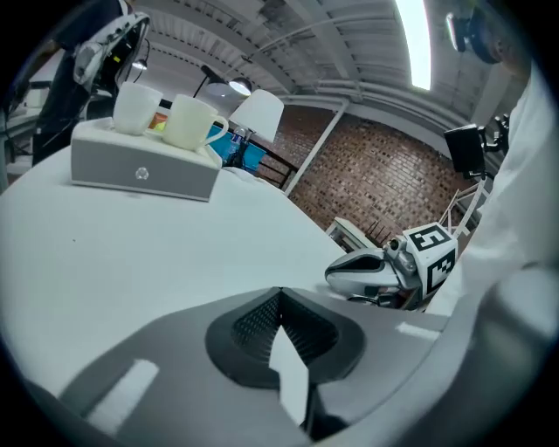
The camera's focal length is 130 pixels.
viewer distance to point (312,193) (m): 2.2
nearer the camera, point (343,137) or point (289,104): point (343,137)
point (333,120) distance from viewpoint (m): 1.9
